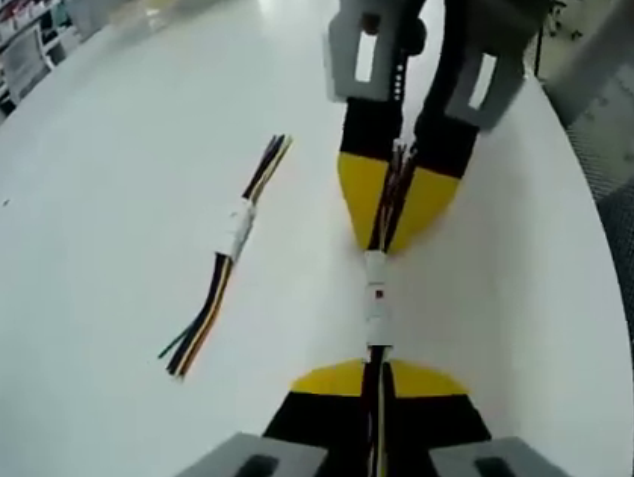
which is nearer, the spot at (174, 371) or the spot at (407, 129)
the spot at (174, 371)
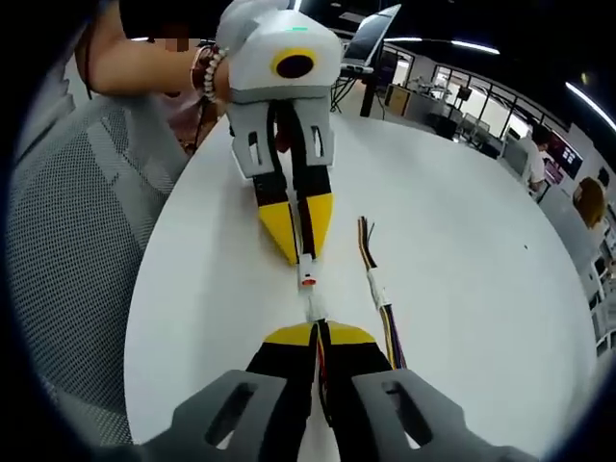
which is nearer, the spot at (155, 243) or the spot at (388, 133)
the spot at (155, 243)
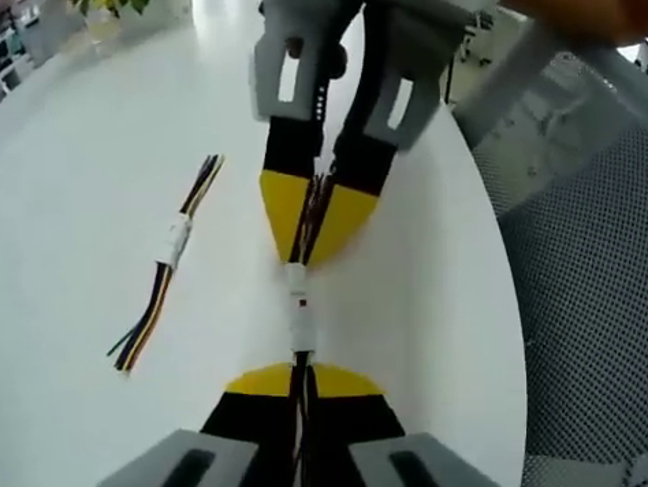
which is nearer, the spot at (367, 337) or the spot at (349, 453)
the spot at (349, 453)
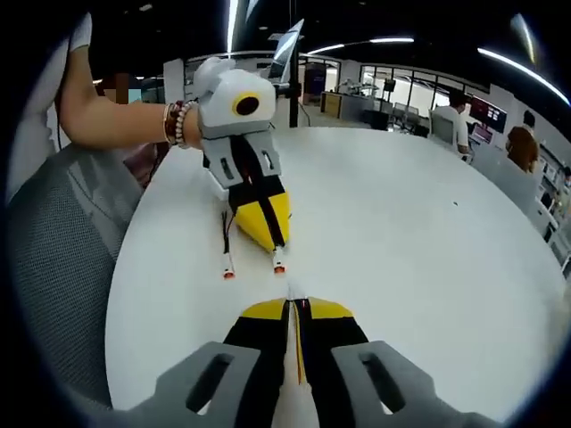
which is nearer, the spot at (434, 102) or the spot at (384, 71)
the spot at (434, 102)
